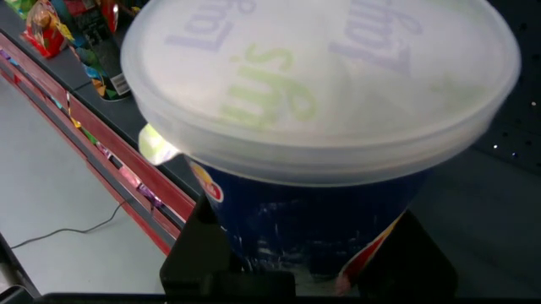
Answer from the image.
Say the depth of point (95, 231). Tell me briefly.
The depth is 129 cm.
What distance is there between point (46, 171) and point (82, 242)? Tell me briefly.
Around 54 cm, point to point.
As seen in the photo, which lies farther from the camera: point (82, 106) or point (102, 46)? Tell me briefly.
Probably point (82, 106).
